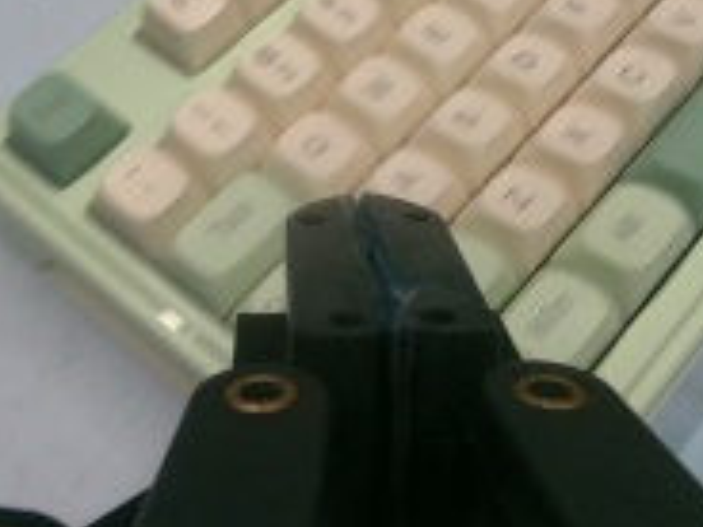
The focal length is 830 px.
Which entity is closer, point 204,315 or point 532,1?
point 204,315

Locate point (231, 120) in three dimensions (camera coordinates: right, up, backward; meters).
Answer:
(-0.024, 0.028, -0.166)

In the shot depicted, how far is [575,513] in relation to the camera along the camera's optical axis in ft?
0.207

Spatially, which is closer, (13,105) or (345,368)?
(345,368)

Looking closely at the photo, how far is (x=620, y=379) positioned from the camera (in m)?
0.144

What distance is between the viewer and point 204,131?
0.164 meters

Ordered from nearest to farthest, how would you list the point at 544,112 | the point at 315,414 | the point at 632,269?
the point at 315,414
the point at 632,269
the point at 544,112

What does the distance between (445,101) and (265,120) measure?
0.123 ft

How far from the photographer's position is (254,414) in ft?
0.245

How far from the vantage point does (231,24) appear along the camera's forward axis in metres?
0.182

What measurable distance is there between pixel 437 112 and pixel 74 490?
10.5 cm

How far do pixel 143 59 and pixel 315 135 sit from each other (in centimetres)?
4.7

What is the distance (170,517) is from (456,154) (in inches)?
4.53

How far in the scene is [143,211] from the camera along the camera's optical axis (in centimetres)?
15.5

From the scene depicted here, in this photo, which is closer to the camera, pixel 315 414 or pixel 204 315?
pixel 315 414

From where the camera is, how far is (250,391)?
7.9 centimetres

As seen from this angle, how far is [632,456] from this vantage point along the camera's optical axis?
0.070 meters

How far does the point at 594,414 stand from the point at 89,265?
0.113 meters

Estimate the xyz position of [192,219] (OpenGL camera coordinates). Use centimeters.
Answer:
(-3.0, 0.8, -15.6)

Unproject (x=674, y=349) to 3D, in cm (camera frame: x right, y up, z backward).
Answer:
(5.7, -1.5, -14.8)

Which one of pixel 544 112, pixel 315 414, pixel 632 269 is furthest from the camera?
pixel 544 112

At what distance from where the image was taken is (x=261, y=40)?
0.183 metres

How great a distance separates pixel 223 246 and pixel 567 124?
2.76 inches
